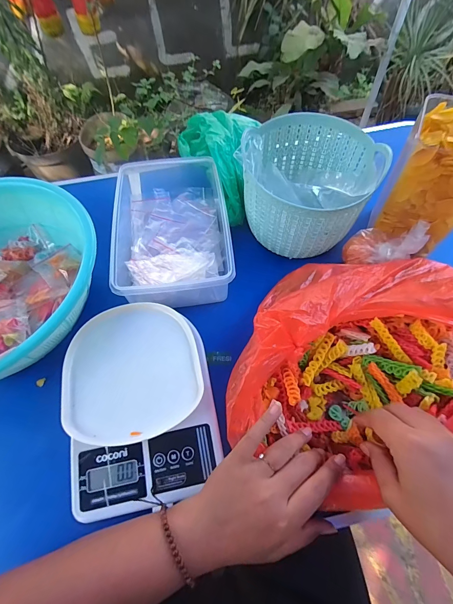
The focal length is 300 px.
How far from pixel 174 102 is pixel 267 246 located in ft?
3.512

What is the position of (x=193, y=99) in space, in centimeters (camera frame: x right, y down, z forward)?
(-17.6, -109.4, 162.4)

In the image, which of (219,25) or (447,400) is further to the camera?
(219,25)

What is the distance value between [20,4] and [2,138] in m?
0.500

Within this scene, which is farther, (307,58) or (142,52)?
(142,52)

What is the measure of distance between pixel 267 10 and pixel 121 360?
175.0 centimetres

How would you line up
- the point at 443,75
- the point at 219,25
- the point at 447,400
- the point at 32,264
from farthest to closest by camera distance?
1. the point at 219,25
2. the point at 443,75
3. the point at 32,264
4. the point at 447,400

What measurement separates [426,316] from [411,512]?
0.187m

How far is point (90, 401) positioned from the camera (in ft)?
1.090

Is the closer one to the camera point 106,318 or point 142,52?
point 106,318

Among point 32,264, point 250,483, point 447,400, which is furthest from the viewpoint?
point 32,264

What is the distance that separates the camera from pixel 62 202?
0.399 meters

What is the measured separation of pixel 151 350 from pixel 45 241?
0.268m

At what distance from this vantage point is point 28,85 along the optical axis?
1.151 meters

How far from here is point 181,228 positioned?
1.529 ft

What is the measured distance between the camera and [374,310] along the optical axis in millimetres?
328

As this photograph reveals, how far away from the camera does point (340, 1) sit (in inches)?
47.35

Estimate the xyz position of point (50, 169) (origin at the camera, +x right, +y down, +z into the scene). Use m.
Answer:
(-0.795, -0.597, 1.358)

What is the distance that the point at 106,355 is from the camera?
0.354 m

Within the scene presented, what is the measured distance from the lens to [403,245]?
1.272 ft

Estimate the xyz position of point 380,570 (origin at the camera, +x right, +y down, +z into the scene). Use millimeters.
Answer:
(401, 700, 782)

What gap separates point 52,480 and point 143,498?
4.21 inches

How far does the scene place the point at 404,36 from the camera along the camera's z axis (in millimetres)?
1218
